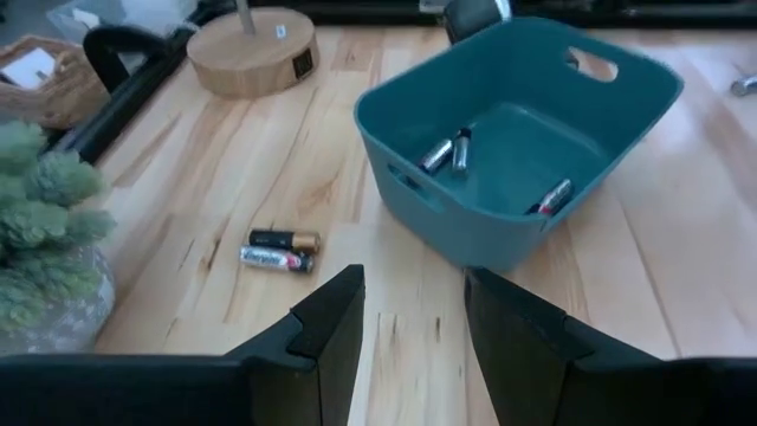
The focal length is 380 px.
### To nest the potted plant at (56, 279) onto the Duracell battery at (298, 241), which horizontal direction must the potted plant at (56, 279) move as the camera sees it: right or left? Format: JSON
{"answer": "right"}

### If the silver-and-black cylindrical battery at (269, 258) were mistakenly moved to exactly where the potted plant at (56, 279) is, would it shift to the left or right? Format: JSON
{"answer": "left"}

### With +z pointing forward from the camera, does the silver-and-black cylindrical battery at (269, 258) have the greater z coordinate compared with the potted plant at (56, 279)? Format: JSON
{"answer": "yes"}

